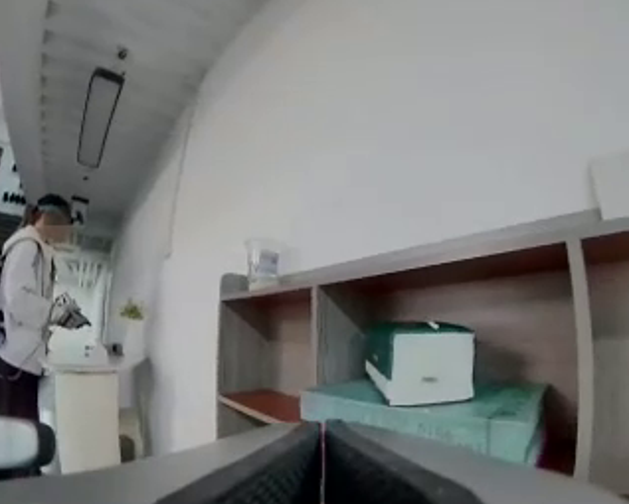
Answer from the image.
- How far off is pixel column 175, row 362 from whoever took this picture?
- About 116.4cm.
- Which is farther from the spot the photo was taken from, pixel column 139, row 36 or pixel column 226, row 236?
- Pixel column 139, row 36.
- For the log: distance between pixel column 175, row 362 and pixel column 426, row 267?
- About 120.7cm.
